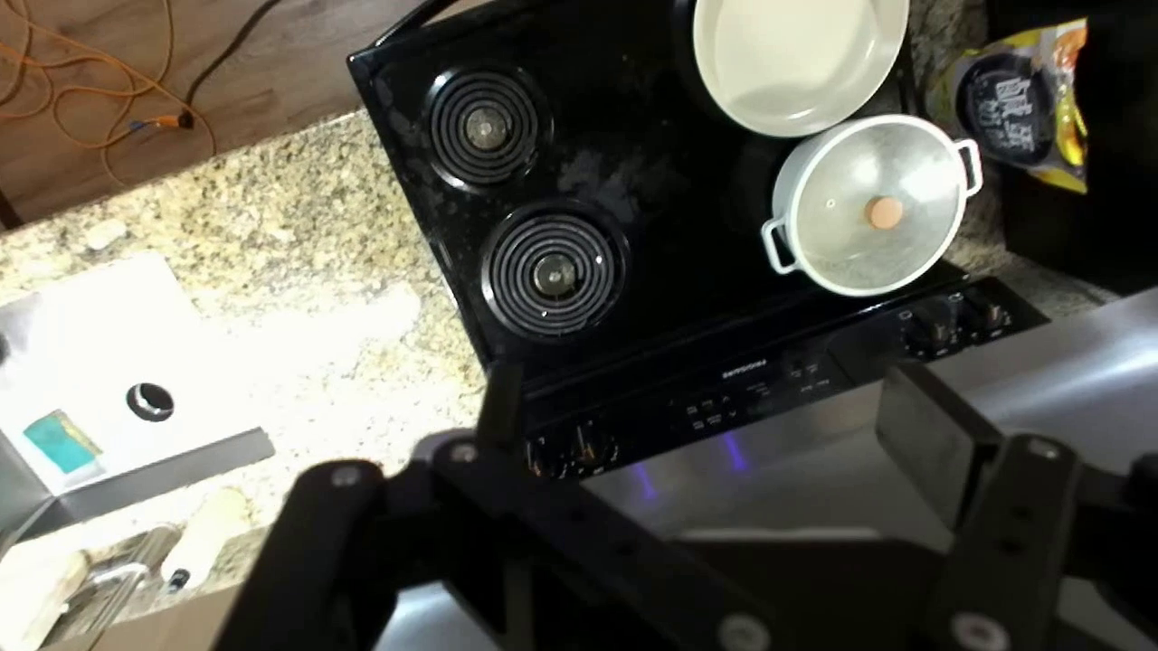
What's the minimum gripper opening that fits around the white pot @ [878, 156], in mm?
Something like 254 mm.
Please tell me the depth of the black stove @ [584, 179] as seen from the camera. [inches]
Its depth is about 38.2 in.
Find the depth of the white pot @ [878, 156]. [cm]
It's about 91.5 cm away.
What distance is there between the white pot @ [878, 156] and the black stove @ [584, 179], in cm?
~40.9 cm
